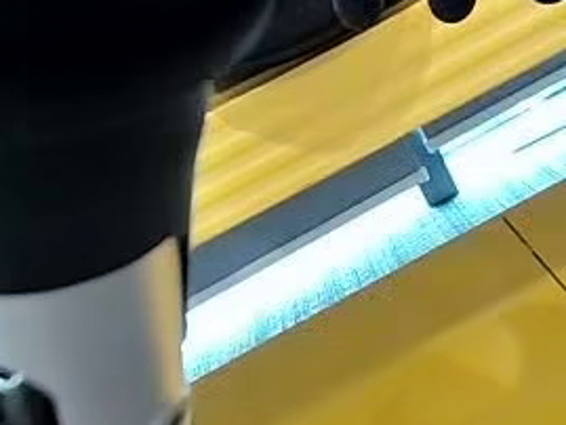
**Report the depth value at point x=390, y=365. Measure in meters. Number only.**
0.605

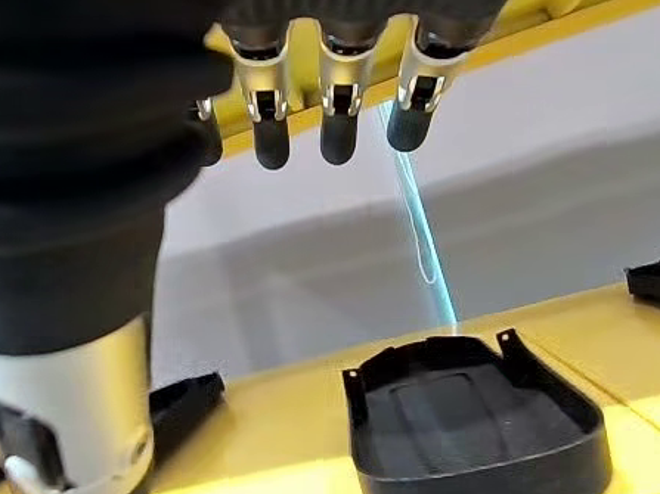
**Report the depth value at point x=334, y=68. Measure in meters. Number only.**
0.159

